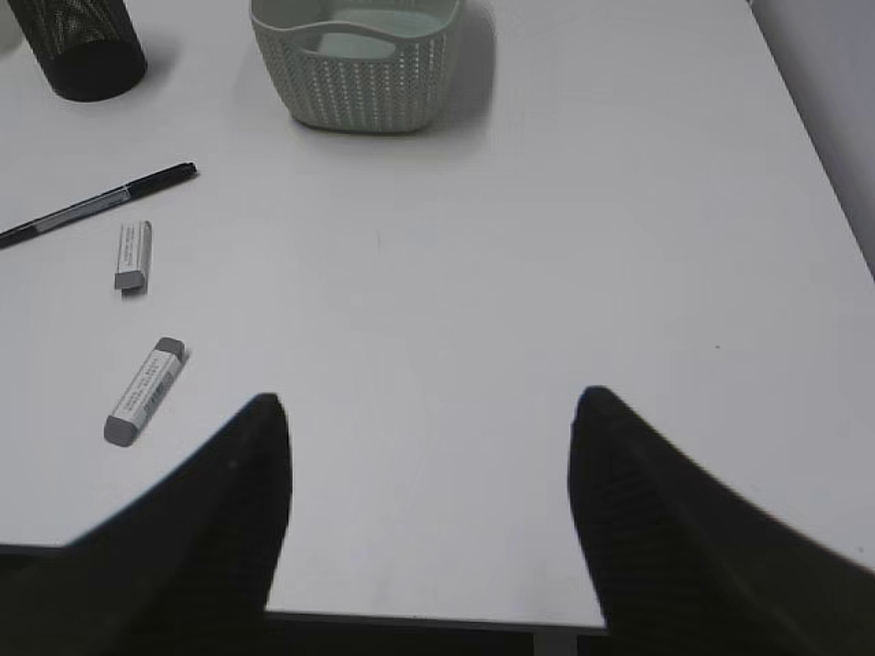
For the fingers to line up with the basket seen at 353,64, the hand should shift 0.048 m to the left.
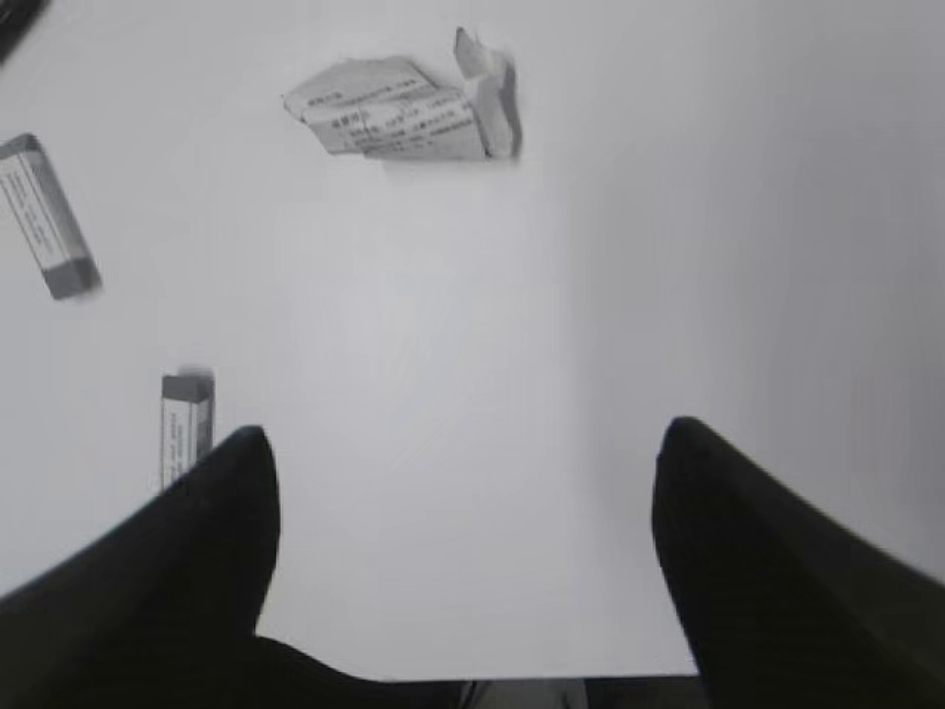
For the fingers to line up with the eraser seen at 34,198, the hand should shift 0.167 m to the left.
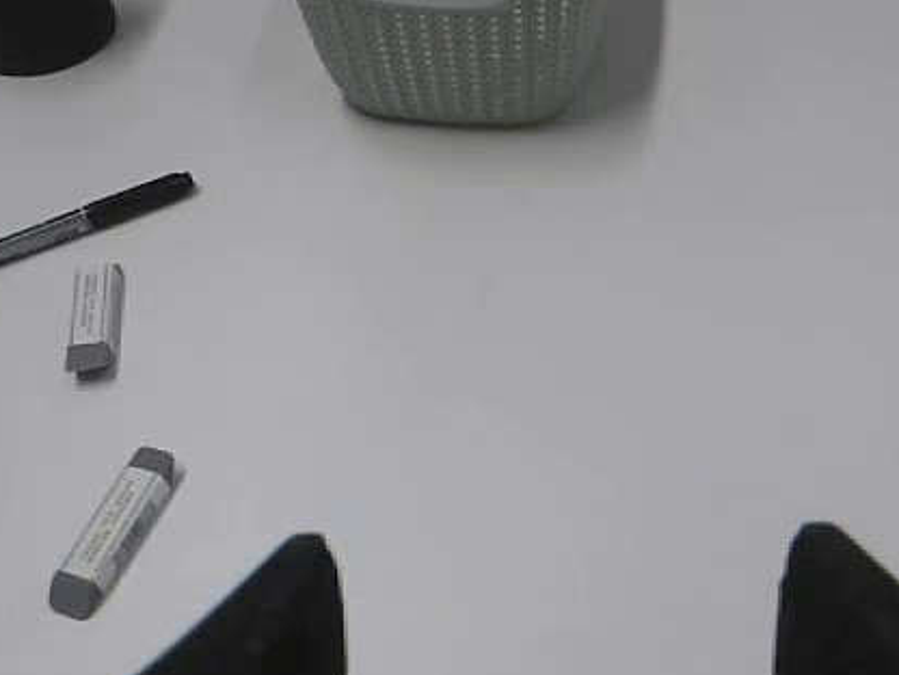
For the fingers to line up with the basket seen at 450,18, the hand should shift 0.044 m to the left.
